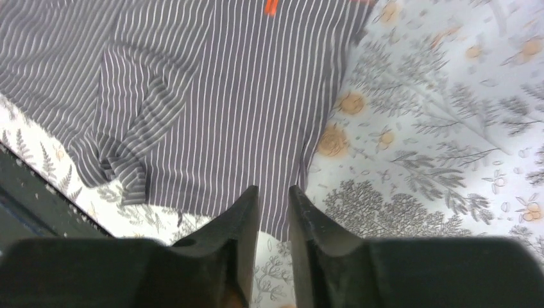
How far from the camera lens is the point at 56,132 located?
0.305m

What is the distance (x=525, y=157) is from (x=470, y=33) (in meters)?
0.118

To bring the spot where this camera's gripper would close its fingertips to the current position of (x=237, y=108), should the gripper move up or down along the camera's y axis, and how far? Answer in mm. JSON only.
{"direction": "up", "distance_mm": 66}

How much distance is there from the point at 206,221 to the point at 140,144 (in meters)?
0.233

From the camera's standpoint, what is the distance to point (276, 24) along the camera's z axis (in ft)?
0.817

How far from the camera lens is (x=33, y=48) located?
291 millimetres

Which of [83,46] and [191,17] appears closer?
[191,17]

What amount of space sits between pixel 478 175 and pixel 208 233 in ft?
0.851

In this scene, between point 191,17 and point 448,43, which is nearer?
point 448,43

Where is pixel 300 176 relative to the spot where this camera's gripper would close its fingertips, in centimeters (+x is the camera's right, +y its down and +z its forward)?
(2.6, 0.0, 12.2)

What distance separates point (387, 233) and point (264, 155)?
0.141m

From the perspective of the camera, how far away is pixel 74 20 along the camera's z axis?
0.278m

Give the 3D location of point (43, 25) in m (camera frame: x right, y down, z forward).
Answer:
(-0.239, -0.136, 0.284)

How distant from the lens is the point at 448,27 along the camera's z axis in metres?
0.229

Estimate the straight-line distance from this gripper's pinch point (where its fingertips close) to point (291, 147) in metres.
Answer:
0.122

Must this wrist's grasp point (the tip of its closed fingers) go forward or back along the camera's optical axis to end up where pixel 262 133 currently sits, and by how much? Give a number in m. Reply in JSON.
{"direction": "forward", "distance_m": 0.120}

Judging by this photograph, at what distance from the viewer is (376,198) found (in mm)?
264

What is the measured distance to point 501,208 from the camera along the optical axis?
0.249 meters

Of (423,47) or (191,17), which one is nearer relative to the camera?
(423,47)

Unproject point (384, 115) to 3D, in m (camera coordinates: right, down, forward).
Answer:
(0.099, -0.038, 0.249)

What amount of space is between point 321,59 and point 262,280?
0.232 meters

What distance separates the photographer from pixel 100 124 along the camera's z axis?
0.966ft

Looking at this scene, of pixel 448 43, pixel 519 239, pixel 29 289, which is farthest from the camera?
pixel 519 239

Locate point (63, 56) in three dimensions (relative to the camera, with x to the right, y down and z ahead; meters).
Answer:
(-0.221, -0.105, 0.287)

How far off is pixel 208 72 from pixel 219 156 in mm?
83

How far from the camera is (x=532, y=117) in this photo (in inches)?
9.13

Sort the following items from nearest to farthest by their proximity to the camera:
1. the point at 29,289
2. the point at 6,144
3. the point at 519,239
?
the point at 29,289 < the point at 519,239 < the point at 6,144
